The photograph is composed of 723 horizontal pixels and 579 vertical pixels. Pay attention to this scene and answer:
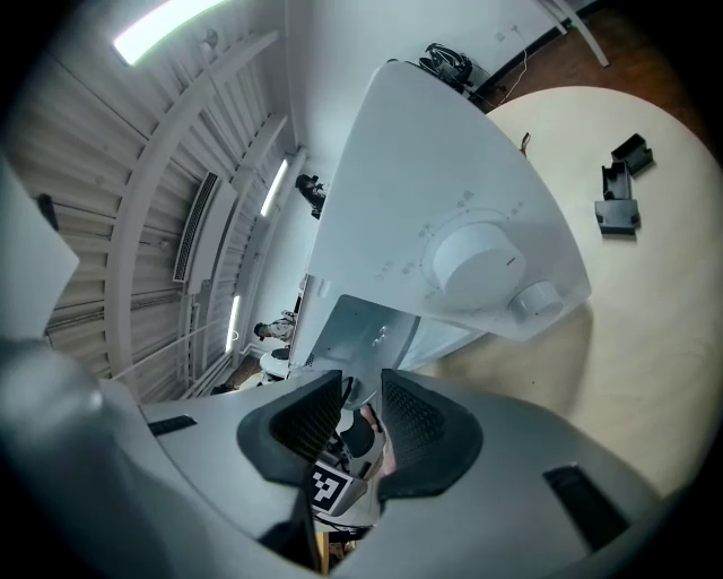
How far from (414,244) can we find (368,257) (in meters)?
0.021

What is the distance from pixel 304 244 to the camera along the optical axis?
4047 mm

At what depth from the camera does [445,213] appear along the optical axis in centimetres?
5.8

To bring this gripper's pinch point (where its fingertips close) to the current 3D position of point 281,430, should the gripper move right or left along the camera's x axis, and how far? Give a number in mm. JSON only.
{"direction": "left", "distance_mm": 25}

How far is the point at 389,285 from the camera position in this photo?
0.294ft

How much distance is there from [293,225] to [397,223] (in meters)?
4.457

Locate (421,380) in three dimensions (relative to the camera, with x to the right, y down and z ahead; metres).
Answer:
(0.035, 0.052, 0.084)

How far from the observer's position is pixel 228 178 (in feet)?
7.081

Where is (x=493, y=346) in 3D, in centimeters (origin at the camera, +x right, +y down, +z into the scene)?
(18.8, 8.4, 19.6)

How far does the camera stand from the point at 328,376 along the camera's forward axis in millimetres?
93

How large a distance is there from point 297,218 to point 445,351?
14.525 ft

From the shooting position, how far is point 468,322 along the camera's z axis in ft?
0.378

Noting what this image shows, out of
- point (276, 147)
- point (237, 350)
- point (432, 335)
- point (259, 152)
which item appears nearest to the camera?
point (432, 335)

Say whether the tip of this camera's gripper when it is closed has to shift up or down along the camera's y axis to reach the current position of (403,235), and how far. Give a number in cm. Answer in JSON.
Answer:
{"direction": "up", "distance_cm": 7.4}

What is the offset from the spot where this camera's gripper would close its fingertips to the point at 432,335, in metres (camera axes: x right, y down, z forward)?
(0.128, 0.027, 0.158)

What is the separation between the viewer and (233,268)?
10.632 ft

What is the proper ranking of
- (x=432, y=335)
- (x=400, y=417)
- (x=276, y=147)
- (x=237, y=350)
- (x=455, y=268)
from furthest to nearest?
(x=237, y=350)
(x=276, y=147)
(x=432, y=335)
(x=400, y=417)
(x=455, y=268)

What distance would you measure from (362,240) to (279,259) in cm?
438.0

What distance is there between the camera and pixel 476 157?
0.042m

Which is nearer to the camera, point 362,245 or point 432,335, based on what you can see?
point 362,245

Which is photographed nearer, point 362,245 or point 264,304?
point 362,245

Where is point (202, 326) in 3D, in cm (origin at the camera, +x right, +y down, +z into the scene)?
(-274.1, 68.8, 232.8)

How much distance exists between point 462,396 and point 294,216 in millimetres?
4556

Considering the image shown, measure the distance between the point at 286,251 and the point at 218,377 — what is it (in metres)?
3.339

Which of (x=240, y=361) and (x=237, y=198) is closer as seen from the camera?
(x=237, y=198)

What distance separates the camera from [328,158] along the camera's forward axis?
350.6cm

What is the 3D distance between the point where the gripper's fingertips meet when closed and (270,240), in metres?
4.333
